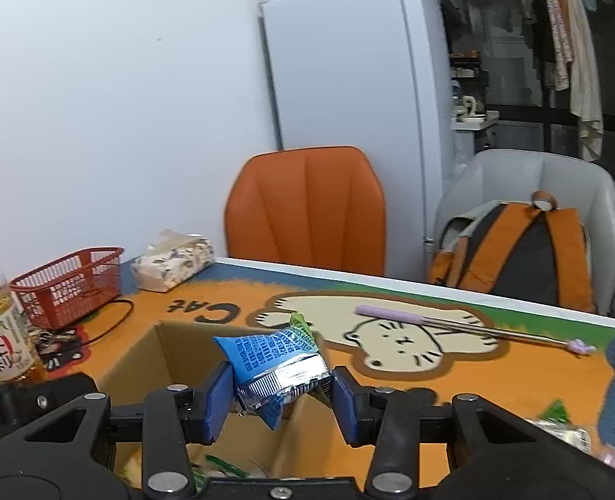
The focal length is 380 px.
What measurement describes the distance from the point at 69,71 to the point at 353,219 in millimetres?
832

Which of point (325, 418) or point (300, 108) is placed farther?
point (300, 108)

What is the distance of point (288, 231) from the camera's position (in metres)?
1.15

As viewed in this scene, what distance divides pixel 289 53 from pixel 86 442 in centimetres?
125.6

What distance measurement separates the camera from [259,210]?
112.6 centimetres

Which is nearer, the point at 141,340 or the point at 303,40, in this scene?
the point at 141,340

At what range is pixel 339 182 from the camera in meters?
1.10

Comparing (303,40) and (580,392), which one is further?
(303,40)

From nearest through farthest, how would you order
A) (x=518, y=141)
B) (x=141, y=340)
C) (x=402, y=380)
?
(x=141, y=340)
(x=402, y=380)
(x=518, y=141)

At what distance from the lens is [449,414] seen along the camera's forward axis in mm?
86

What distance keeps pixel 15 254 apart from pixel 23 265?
0.092 ft

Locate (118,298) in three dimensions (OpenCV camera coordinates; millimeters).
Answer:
(-340, 83, 627)

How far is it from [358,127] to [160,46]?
24.18 inches

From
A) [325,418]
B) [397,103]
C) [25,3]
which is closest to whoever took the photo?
[325,418]

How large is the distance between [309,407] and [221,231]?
940mm

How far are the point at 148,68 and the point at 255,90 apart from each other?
41.2 cm

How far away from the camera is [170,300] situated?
23.25 inches

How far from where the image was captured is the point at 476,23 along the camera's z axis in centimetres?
257.5

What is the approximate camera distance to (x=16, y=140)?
1.903 ft

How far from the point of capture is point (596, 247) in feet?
2.01

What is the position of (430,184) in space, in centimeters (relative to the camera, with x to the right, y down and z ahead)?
(36.0, -19.3, 106.9)

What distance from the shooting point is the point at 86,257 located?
66.5 cm

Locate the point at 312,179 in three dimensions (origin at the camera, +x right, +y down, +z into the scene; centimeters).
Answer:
(1.7, -21.2, 113.5)
